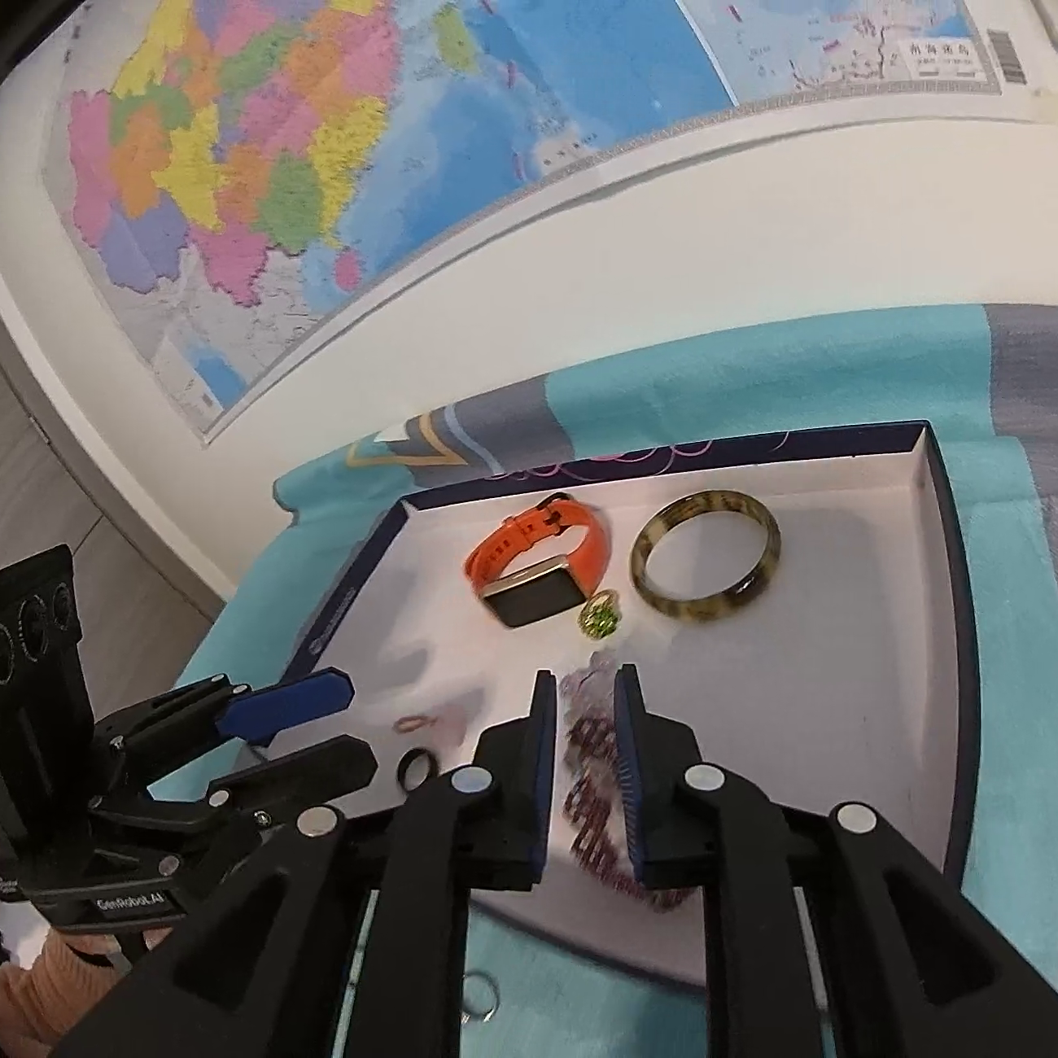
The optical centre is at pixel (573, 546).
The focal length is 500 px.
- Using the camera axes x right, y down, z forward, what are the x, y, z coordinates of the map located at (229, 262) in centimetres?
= (-31.3, -26.7, 30.4)
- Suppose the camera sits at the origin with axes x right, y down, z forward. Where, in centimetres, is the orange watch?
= (-0.8, 0.8, 20.2)
